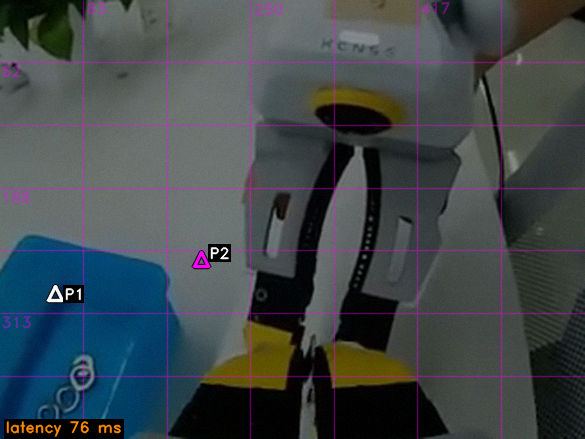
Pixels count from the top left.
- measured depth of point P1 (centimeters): 24.4
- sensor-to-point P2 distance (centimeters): 27.9
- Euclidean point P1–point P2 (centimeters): 11.9
